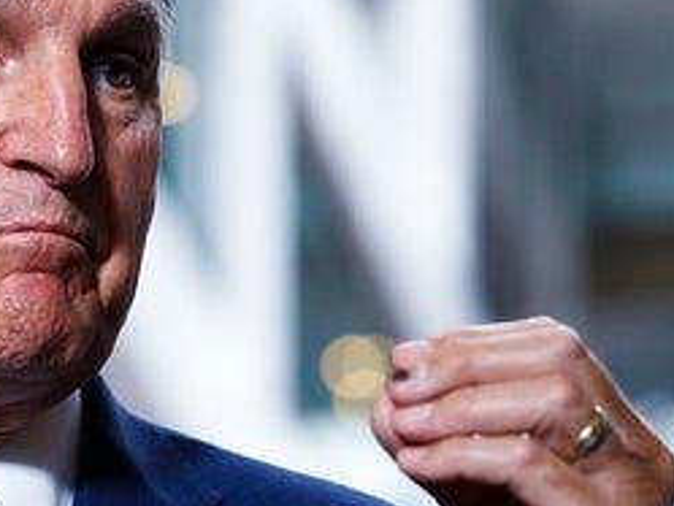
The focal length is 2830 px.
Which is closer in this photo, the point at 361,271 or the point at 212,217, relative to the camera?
the point at 212,217

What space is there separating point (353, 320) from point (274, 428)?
1.90m

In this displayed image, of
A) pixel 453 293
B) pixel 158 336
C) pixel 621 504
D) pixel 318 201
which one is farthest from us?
pixel 453 293

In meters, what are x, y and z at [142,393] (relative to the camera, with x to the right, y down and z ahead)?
(-0.42, 0.30, 6.11)

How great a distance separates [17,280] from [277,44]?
5657 mm

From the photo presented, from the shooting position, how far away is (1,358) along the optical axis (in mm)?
1938

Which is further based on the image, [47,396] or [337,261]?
[337,261]

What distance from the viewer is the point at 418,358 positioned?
1.77 meters

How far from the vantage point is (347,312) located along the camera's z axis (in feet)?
29.9

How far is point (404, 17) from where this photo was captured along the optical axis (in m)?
9.70

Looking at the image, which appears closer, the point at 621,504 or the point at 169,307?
the point at 621,504

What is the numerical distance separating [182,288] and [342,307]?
2.54 meters

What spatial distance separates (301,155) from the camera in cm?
837

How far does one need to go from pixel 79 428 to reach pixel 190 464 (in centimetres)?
10

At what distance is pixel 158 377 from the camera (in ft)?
20.2

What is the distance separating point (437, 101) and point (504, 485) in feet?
26.9

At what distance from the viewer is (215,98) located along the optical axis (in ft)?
23.3

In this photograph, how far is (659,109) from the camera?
14.8 meters

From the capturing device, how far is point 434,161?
10015 millimetres

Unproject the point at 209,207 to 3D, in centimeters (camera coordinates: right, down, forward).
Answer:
(-31, -11, 697)

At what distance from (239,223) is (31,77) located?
5187 mm

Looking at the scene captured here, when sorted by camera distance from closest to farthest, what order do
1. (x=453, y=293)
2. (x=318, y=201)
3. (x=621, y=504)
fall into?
(x=621, y=504) < (x=318, y=201) < (x=453, y=293)

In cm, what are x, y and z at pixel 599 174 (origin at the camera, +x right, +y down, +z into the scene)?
(137, -41, 1487)
